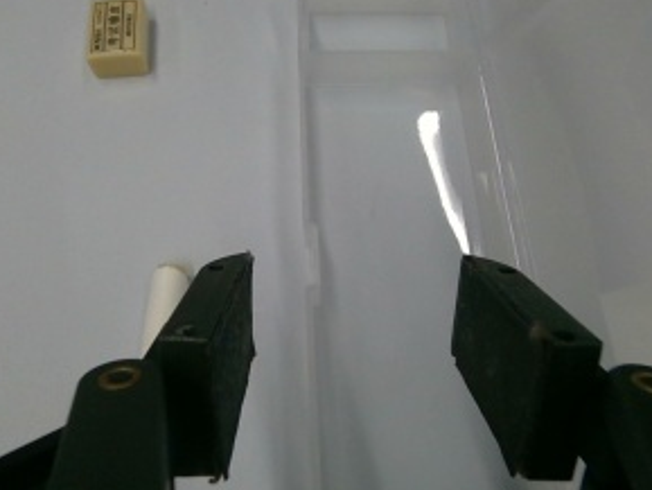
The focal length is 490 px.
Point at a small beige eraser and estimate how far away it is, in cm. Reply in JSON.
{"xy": [120, 37], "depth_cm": 20.2}
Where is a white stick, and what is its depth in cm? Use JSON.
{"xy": [163, 296], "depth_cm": 16.5}
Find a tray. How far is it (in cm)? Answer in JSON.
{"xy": [382, 188], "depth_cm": 19.3}
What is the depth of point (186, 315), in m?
0.078
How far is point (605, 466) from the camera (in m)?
0.065
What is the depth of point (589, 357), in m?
0.068
